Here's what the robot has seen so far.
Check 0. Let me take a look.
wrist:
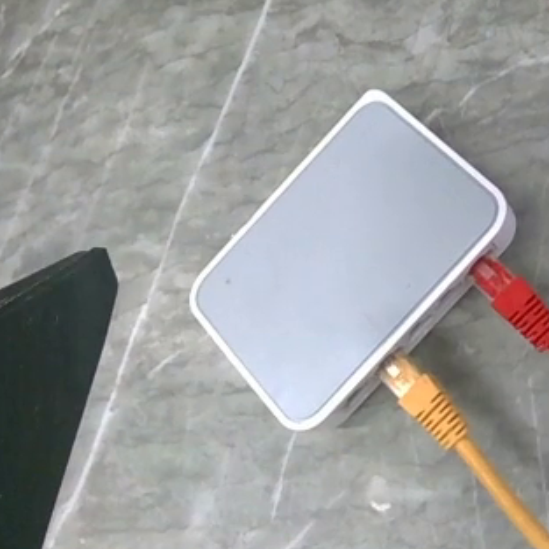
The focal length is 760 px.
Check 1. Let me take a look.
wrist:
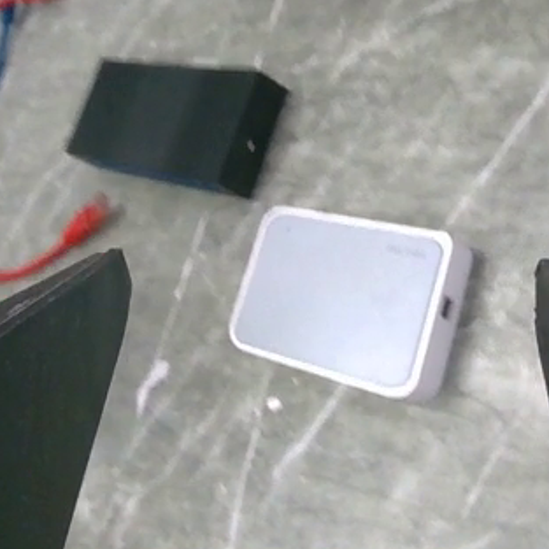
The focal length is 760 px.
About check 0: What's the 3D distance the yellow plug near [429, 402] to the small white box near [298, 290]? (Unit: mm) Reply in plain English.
Approximately 56 mm.
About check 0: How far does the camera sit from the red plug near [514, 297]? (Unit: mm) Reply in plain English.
About 240 mm from the camera.
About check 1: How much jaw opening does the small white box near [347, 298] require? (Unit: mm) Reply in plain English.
71 mm wide.
